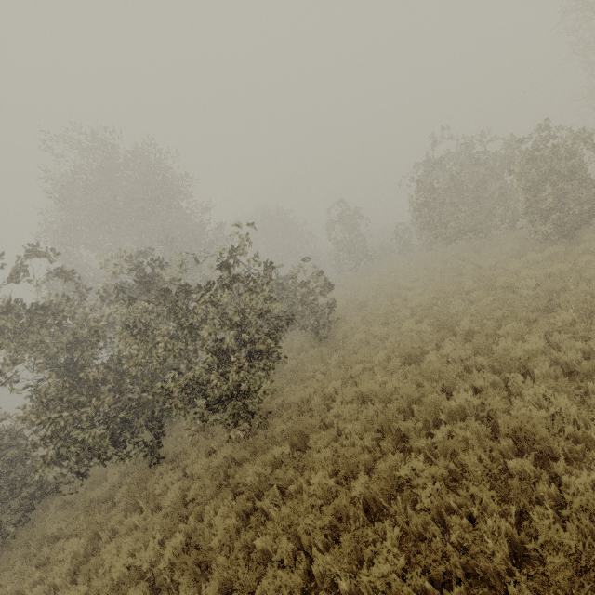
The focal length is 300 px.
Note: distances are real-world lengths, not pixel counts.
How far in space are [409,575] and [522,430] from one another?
273 centimetres

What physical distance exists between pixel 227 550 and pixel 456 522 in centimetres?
369

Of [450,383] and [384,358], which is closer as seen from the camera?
[450,383]

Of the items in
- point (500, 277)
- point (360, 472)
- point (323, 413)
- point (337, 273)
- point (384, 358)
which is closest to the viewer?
point (360, 472)

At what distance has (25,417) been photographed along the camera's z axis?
7355 mm

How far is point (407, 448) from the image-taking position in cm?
604

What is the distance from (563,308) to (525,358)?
8.46 feet

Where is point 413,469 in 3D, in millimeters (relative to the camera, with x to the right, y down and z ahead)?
(2135, 3181, 5488)

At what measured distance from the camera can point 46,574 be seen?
6859 mm

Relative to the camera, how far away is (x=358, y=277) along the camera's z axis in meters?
27.9

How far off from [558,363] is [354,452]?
469 cm

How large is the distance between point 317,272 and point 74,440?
33.7 ft

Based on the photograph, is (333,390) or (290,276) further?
(290,276)

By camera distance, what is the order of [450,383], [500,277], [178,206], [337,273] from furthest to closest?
[337,273] → [178,206] → [500,277] → [450,383]

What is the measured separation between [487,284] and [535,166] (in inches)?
256

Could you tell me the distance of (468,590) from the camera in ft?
11.6

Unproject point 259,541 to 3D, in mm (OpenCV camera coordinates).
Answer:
(-659, 4268, 5203)

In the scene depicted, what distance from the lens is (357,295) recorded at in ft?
67.8

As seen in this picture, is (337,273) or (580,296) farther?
(337,273)

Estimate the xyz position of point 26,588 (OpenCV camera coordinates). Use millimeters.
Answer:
(-6224, 6672, 6832)

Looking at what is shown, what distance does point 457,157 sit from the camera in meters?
18.5

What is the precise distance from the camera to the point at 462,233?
18.1 m
